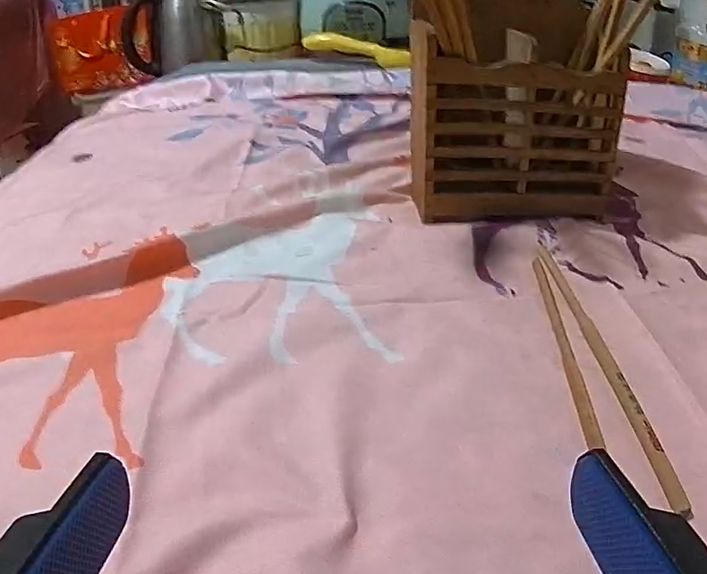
The distance between the camera and the surface at (264, 339) comes out to 28 centimeters.
In this photo, of the surface at (625, 421) and the surface at (585, 169), the more distant one is the surface at (585, 169).
Measured from the camera, the surface at (436, 398) is 24 centimeters away.
The depth of the surface at (686, 269) is 33 centimeters.
Seen from the camera, the surface at (658, 487) lies at a depth of 19 centimeters.
The camera sees the surface at (289, 85) at a depth of 67 centimeters.
